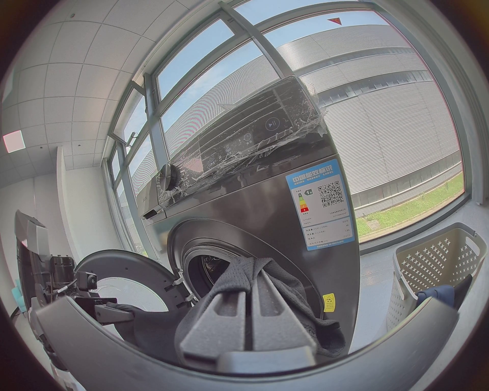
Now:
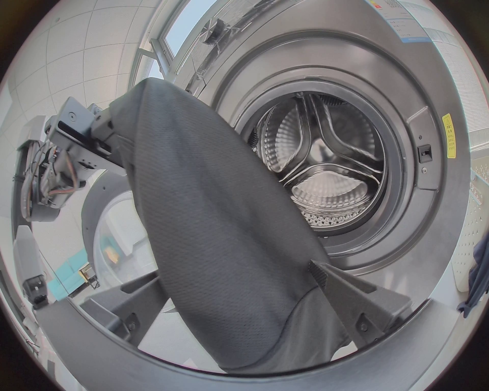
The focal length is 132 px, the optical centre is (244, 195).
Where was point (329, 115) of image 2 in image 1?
hidden
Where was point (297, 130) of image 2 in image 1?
hidden
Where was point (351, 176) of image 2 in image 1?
hidden
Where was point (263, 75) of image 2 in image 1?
[204, 236]
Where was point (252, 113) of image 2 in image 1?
[197, 255]
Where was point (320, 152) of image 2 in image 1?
hidden
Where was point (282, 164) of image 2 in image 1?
hidden
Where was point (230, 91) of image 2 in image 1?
[184, 232]
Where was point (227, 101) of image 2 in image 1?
[182, 236]
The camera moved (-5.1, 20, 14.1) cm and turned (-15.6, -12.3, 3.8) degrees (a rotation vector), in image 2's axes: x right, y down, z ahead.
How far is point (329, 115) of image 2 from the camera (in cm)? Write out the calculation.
In image 1: hidden, so can't triangulate
Estimated depth ≈ 33.5 cm
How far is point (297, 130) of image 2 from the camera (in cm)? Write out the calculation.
In image 1: hidden, so can't triangulate
Estimated depth ≈ 42.6 cm
